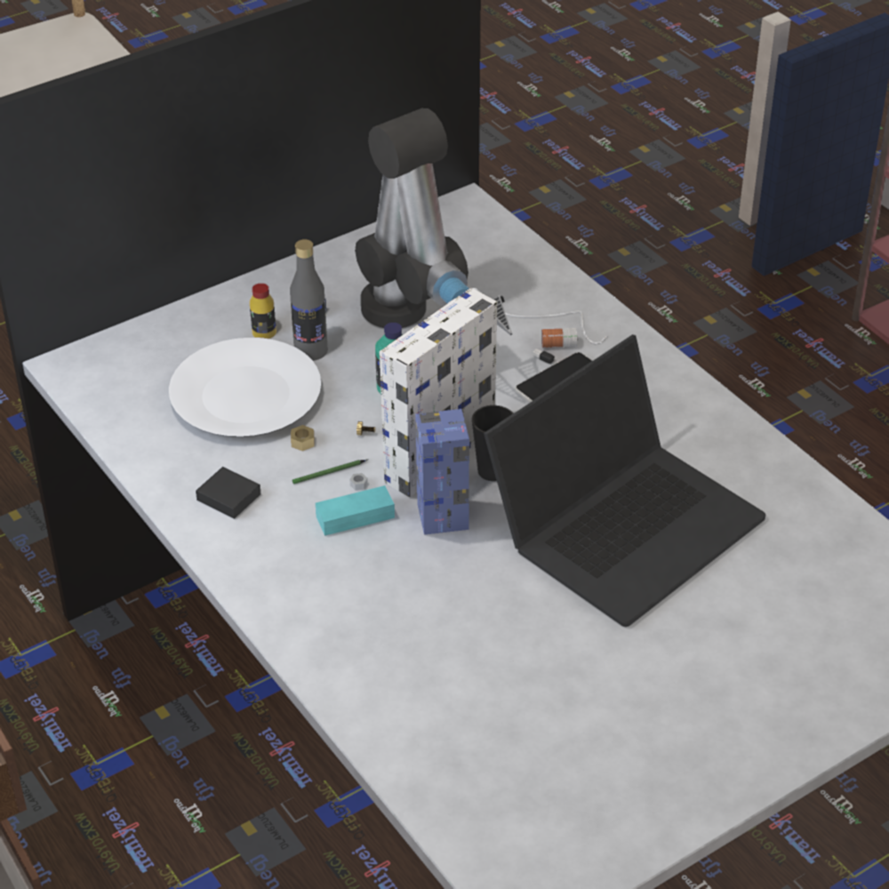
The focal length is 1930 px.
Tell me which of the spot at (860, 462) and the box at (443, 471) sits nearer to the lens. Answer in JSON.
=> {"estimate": "box at (443, 471)"}
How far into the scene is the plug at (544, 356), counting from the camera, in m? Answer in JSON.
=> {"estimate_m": 3.39}
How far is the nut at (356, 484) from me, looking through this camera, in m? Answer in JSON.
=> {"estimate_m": 3.15}
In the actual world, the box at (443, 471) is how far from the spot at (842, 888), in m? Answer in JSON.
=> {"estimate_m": 1.08}
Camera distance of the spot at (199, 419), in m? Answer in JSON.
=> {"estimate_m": 3.27}
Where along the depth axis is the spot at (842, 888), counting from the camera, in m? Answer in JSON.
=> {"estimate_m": 3.37}
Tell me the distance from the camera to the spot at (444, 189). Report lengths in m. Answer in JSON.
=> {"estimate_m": 3.77}
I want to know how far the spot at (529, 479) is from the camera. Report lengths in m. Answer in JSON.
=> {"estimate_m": 3.02}
